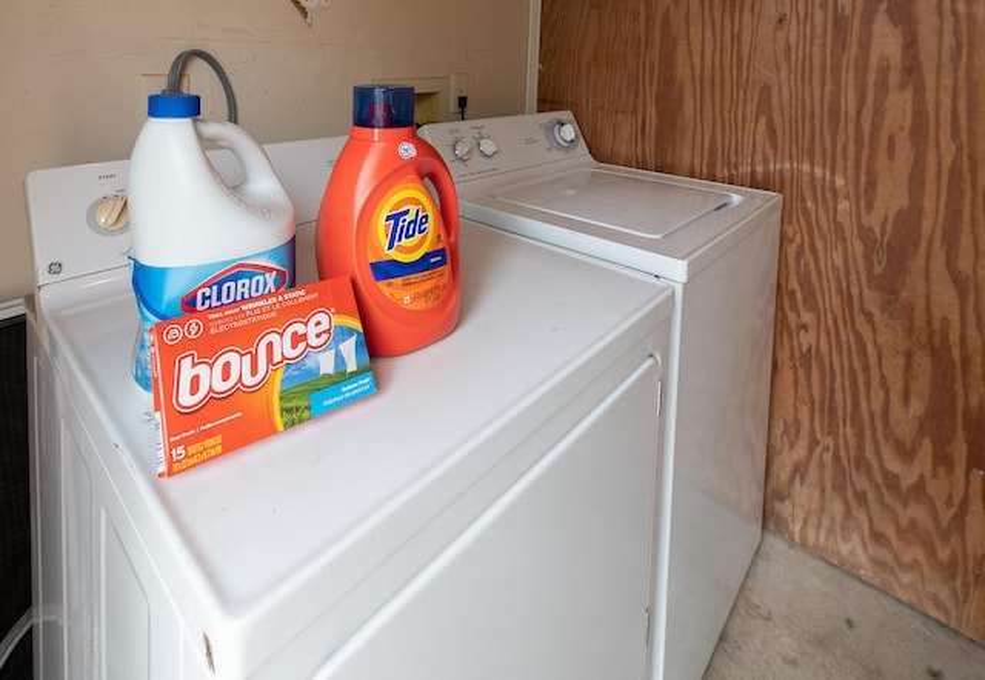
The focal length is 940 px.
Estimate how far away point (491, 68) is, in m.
1.781
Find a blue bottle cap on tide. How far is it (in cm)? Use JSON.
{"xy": [383, 105], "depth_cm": 91.4}
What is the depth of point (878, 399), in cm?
159.0
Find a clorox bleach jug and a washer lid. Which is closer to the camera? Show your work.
Clorox bleach jug: pixel (200, 220), depth ≈ 82.1 cm
Washer lid: pixel (619, 202), depth ≈ 145.0 cm
Comparison: 82.1 < 145.0
Closer to the camera: clorox bleach jug
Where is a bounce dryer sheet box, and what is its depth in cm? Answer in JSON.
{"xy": [254, 370], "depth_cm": 78.5}
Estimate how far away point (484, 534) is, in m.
0.822
